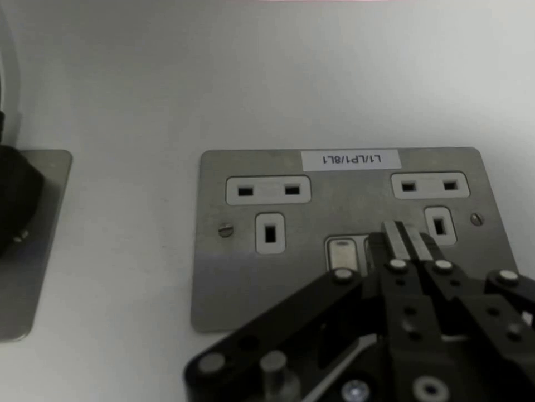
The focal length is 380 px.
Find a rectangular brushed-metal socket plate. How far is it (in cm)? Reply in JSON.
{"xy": [349, 210], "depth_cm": 18.4}
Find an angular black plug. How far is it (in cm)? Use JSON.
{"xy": [0, 197], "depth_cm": 14.8}
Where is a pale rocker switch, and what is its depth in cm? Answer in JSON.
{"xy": [342, 255], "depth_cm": 17.3}
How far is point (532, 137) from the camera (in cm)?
21.7
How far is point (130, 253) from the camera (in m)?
0.164
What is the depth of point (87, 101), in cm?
19.7
